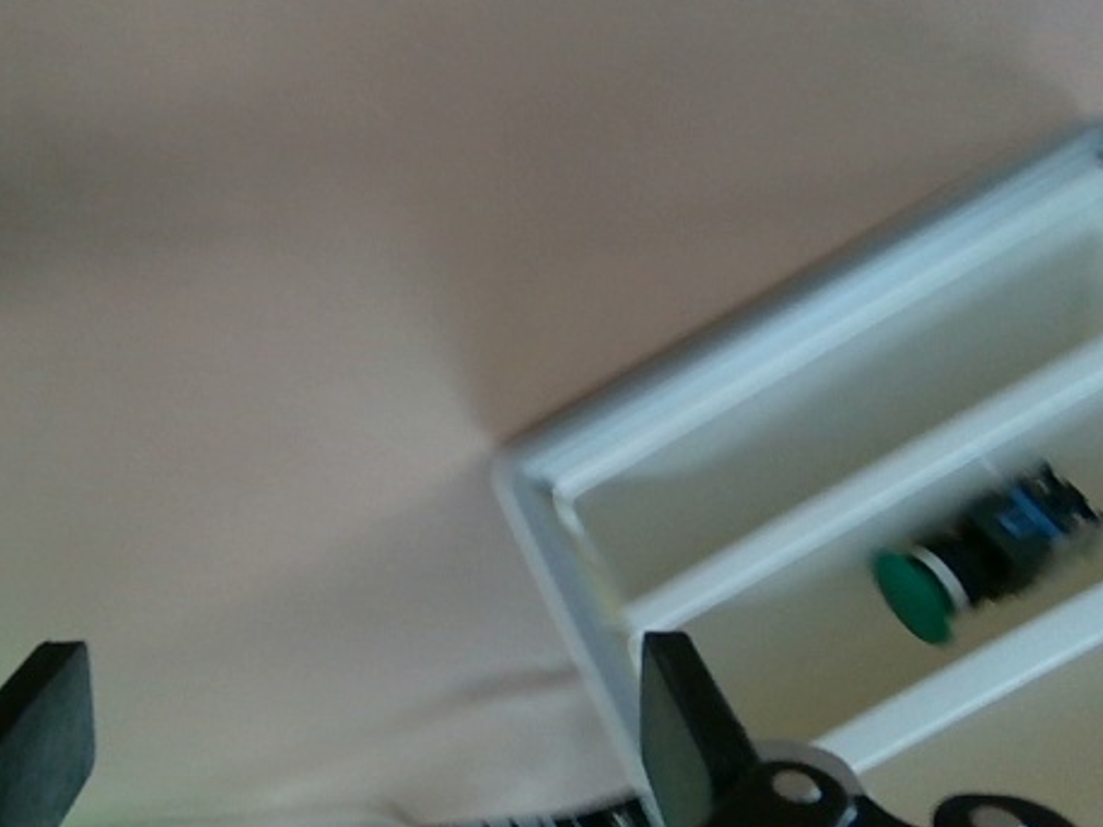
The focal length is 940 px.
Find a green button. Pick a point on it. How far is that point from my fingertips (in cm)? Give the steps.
Where the fingertips would meet: pixel (371, 657), depth ~ 16.4 cm
Green button: pixel (978, 548), depth ~ 35.6 cm
Ahead = object depth - fingertip depth = 35.6 - 16.4 = 19.2 cm
Right of the fingertips ~ 22.1 cm
Down from the fingertips ~ 3.2 cm
Total distance = sqrt(ahead**2 + right**2 + down**2) = sqrt(19.2**2 + 22.1**2 + 3.2**2) = 29.4 cm
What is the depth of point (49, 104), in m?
0.237
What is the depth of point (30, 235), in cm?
26.0
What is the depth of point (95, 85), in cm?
23.7
